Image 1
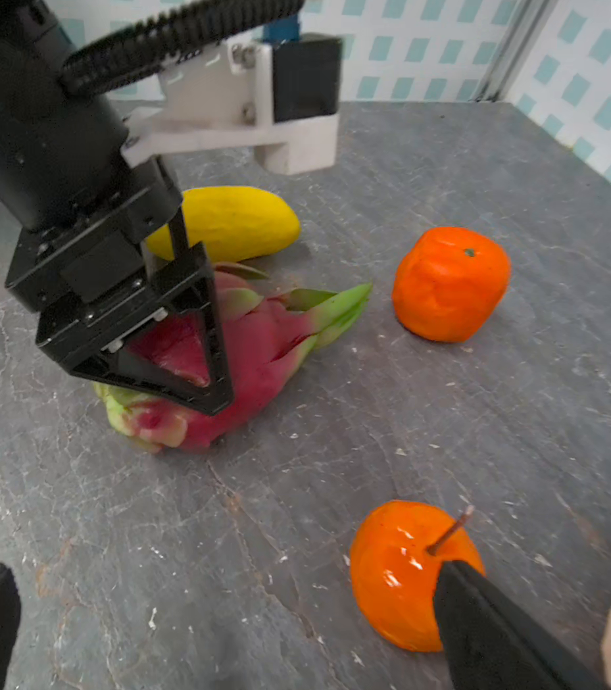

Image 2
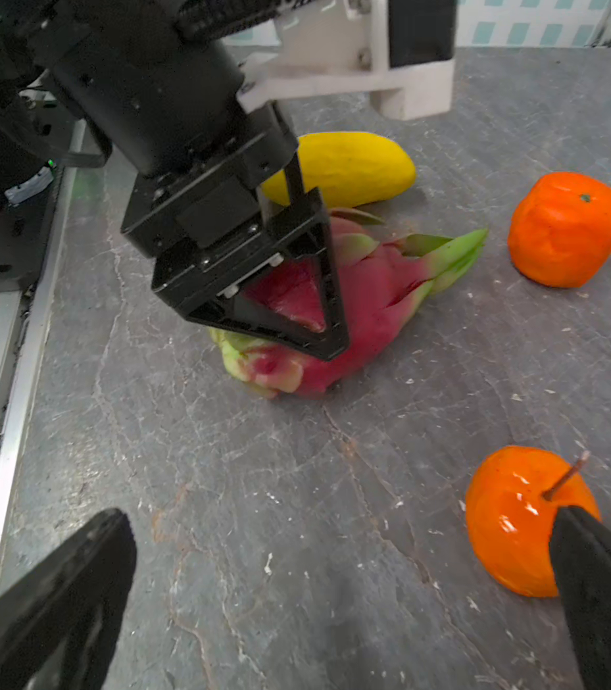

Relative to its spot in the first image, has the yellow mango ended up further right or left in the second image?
right
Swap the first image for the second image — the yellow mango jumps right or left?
right
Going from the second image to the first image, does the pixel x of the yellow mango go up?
no
